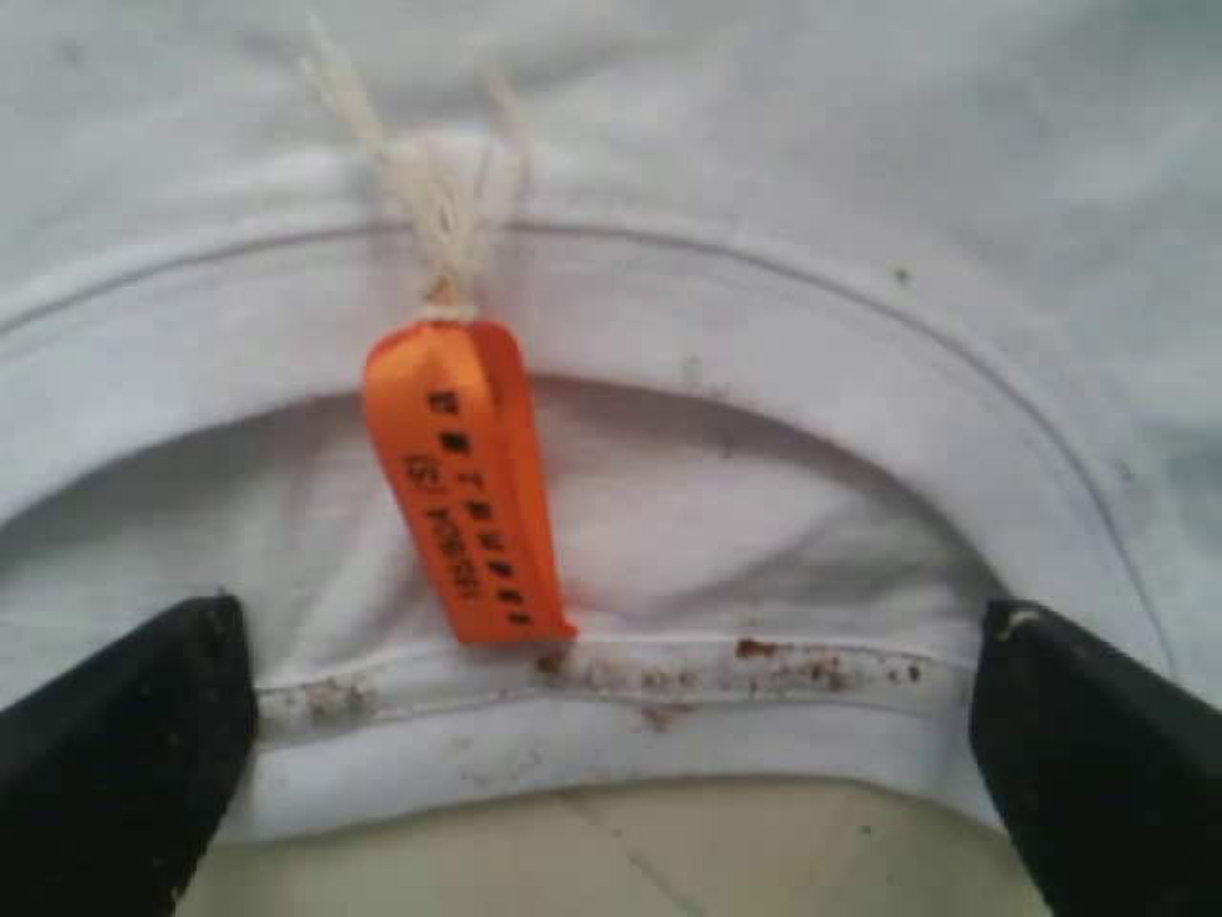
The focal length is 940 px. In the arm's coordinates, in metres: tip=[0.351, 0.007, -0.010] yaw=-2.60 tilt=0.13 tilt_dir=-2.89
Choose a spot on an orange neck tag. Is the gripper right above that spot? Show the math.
Orange neck tag: pixel (468, 478)
Where the gripper would land: (609, 614)
Offset right in the picture ≈ -0.017 m
Offset up in the picture ≈ 0.029 m
Picture right, in the arm's axes = (cos(yaw), sin(yaw)) = (cos(-2.60), sin(-2.60)) = (-0.857, -0.516)
Picture up, in the arm's axes = (-sin(yaw), cos(yaw)) = (0.516, -0.857)
Move = offset right · picture right + offset up · picture up = -0.017 · (-0.857, -0.516) + 0.029 · (0.516, -0.857) = (0.030, -0.016) m
Goal = tip + move = (0.351, 0.007) + (0.030, -0.016) = (0.381, -0.009) m
Distance to move = √(0.030² + (-0.016)²) = 0.034 m
Lined up (within 0.02 m)? 0.034 ≥ 0.02, so no
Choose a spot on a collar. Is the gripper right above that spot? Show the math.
Collar: pixel (764, 673)
Where the gripper would land: (609, 614)
Offset right in the picture ≈ 0.023 m
Offset up in the picture ≈ -0.013 m
Picture right, in the arm's axes = (cos(yaw), sin(yaw)) = (cos(-2.60), sin(-2.60)) = (-0.857, -0.516)
Picture up, in the arm's axes = (-sin(yaw), cos(yaw)) = (0.516, -0.857)
Move = offset right · picture right + offset up · picture up = 0.023 · (-0.857, -0.516) + (-0.013) · (0.516, -0.857) = (-0.026, -0.001) m
Goal = tip + move = (0.351, 0.007) + (-0.026, -0.001) = (0.325, 0.006) m
Distance to move = √((-0.026)² + (-0.001)²) = 0.026 m
Lined up (within 0.02 m)? 0.026 ≥ 0.02, so no
